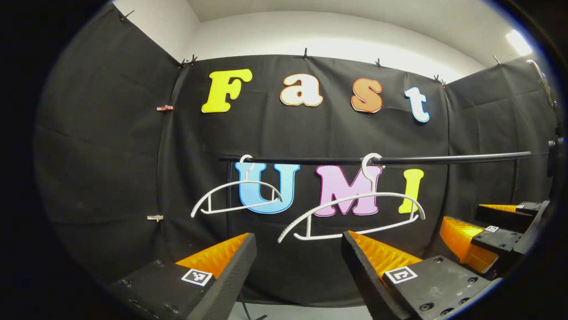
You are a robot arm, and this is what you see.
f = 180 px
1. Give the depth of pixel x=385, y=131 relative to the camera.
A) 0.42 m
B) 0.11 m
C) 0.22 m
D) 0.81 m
D)
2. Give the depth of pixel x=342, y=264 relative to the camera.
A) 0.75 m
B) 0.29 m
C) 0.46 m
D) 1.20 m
A)
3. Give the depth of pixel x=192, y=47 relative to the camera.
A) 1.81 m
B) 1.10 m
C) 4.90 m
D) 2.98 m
B)
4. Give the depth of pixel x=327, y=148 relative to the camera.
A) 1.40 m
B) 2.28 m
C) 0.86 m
C)
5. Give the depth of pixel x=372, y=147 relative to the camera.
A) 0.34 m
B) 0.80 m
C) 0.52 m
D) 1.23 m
B)
